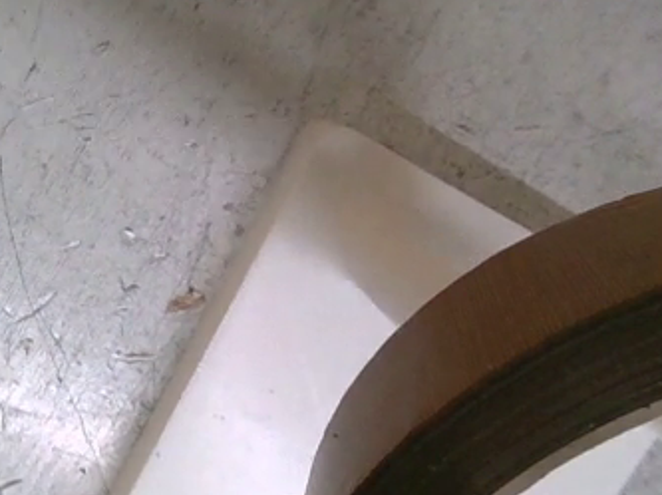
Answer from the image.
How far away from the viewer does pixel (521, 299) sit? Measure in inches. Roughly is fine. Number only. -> 3
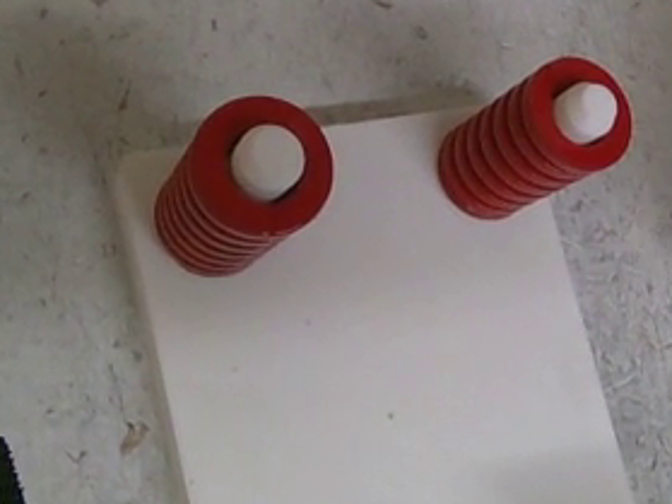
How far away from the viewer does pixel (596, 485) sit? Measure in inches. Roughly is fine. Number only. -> 10
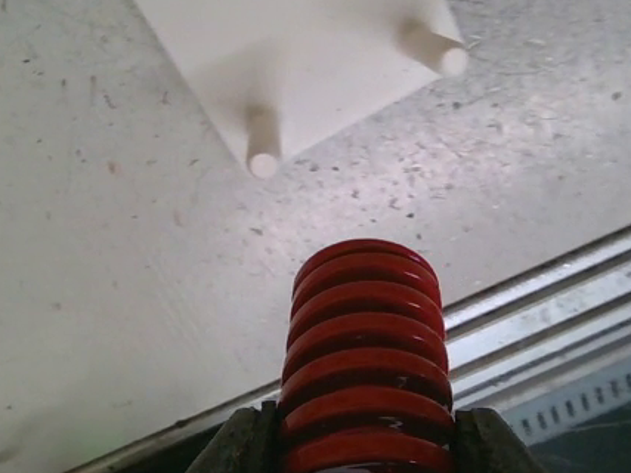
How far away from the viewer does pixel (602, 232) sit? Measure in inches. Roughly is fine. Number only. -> 13
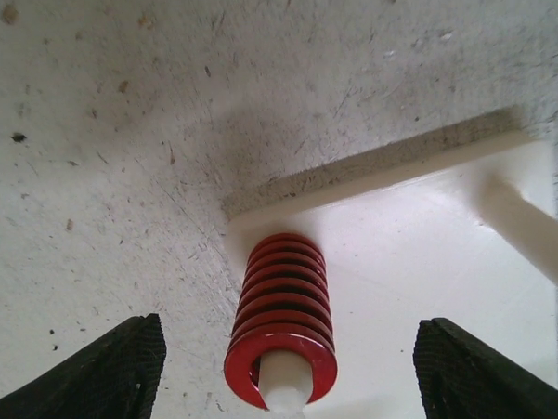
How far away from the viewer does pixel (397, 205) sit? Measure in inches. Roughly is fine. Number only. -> 5
